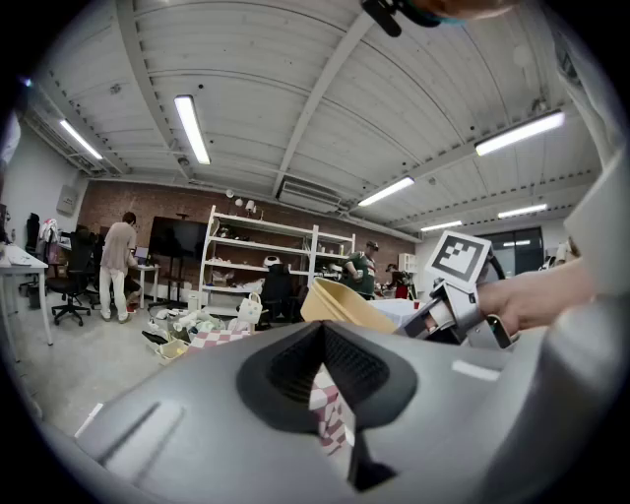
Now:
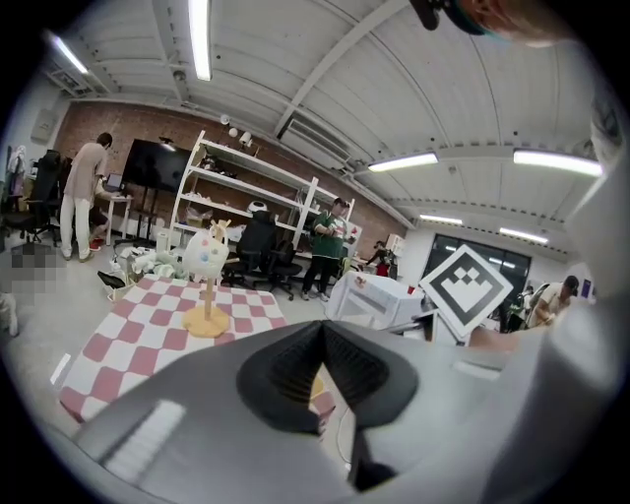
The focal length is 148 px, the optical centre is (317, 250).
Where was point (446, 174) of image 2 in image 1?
[428, 187]
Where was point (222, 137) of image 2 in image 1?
[230, 206]
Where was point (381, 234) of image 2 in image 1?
[391, 256]
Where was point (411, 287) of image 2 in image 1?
[416, 303]
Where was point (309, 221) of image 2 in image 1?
[319, 264]
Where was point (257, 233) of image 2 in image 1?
[275, 284]
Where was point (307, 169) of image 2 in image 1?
[307, 218]
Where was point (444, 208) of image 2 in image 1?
[440, 215]
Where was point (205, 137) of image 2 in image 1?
[216, 210]
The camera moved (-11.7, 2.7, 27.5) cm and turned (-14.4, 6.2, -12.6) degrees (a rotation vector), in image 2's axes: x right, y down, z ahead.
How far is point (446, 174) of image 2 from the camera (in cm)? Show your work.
Same point in image 1: (428, 187)
Lens distortion: too large to triangulate
Estimated depth: about 204.7 cm
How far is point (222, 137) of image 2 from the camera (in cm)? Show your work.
Same point in image 1: (230, 206)
Lens distortion: too large to triangulate
Estimated depth: about 201.4 cm
